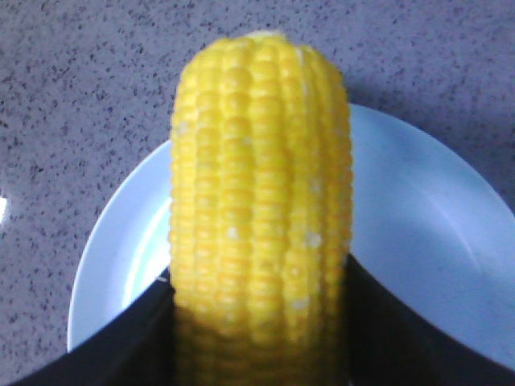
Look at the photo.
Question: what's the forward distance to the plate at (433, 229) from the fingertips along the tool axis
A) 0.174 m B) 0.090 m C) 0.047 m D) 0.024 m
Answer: C)

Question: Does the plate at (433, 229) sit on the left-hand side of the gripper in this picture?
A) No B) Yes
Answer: A)

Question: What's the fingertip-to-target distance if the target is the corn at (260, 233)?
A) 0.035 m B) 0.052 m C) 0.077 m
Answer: A)

